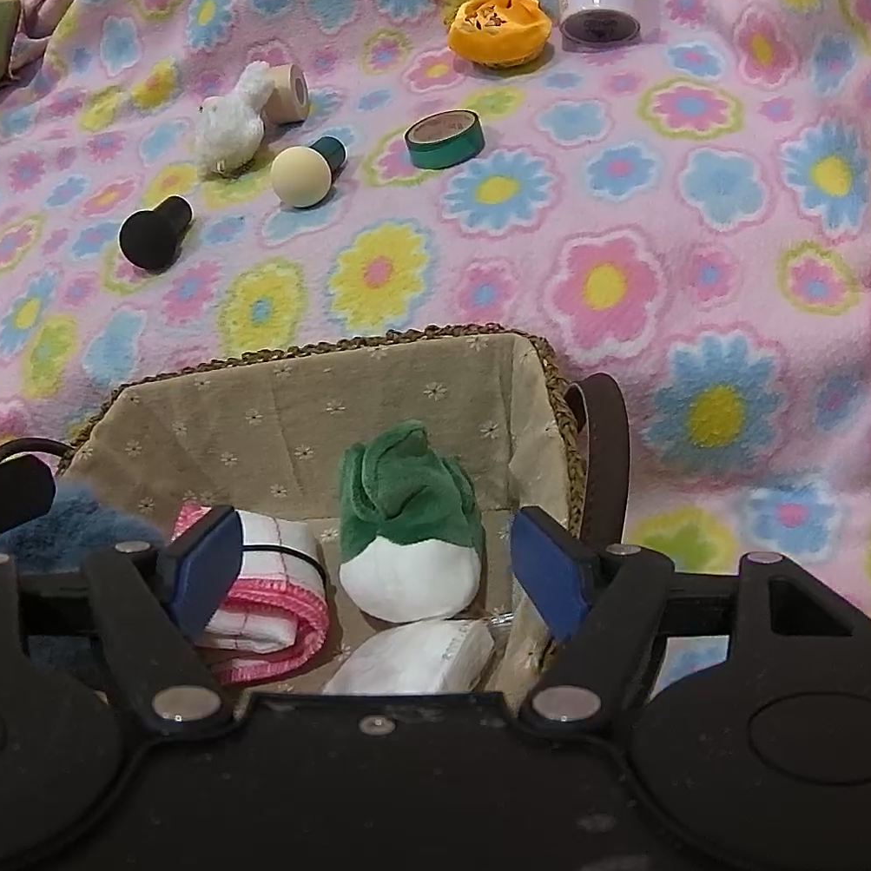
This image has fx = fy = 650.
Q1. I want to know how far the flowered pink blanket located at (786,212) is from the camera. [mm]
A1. 273mm

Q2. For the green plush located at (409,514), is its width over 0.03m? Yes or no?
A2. yes

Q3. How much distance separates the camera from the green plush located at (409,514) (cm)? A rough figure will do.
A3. 25cm

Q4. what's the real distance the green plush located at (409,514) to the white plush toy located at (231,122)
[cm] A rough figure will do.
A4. 32cm

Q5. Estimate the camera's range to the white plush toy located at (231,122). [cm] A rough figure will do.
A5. 43cm

